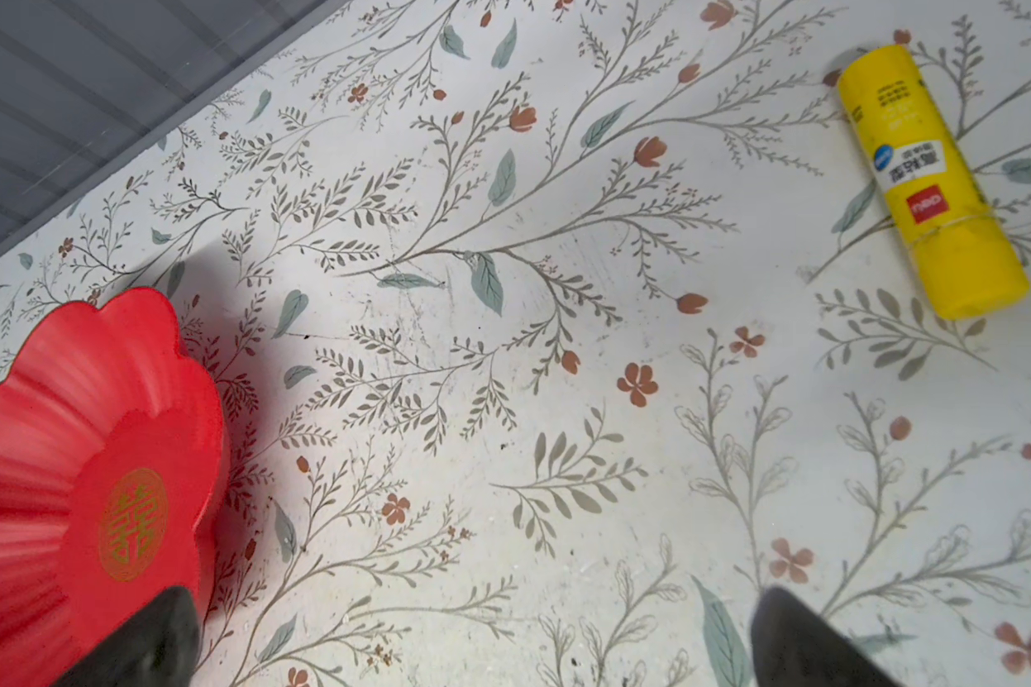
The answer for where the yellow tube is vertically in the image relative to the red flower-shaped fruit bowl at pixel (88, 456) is up.
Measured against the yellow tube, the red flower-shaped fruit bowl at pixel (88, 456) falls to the left in the image.
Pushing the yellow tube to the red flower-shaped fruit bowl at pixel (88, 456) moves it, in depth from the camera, farther
